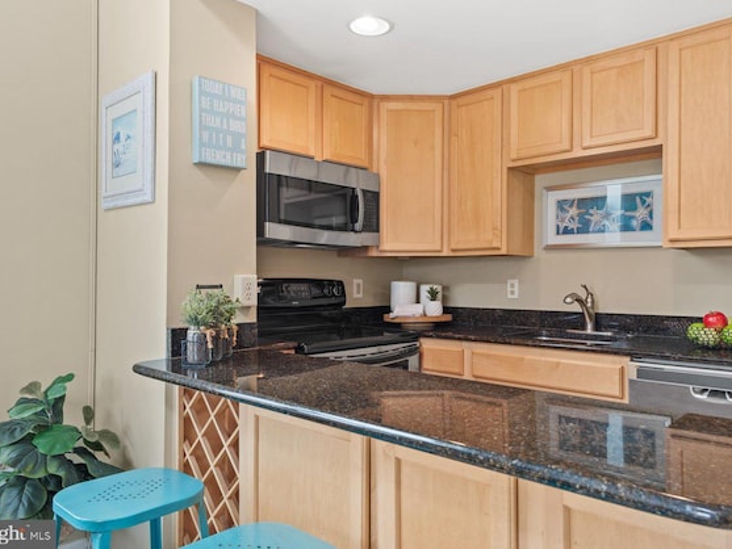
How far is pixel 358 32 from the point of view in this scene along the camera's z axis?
2.50 m

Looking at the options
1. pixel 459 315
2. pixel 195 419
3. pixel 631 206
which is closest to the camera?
pixel 195 419

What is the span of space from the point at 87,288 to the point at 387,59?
1.84 meters

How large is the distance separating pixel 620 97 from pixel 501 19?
782 millimetres

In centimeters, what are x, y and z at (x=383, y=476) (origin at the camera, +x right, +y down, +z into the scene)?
(4, 49, 131)

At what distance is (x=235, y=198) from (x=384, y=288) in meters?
1.85

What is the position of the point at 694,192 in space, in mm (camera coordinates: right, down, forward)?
(1515, -379, 2451)

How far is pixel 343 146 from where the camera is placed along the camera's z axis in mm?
3209

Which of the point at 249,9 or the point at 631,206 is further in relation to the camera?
the point at 631,206

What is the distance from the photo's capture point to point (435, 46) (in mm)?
2666

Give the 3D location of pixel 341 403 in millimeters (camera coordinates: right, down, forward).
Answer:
(-57, 300, 1266)

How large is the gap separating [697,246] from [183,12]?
2.41 metres

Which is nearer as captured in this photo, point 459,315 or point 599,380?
point 599,380

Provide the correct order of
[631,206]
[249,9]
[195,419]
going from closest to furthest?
[195,419]
[249,9]
[631,206]

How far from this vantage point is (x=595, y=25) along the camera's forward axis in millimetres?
2429

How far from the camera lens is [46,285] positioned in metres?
2.44

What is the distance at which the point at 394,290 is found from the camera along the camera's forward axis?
12.2 feet

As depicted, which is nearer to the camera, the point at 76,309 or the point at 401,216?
the point at 76,309

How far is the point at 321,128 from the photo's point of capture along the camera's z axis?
10.1 feet

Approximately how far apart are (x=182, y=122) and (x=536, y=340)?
192 centimetres

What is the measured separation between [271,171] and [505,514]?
2015 millimetres

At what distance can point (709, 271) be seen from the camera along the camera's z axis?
268cm

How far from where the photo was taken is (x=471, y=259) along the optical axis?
367 cm
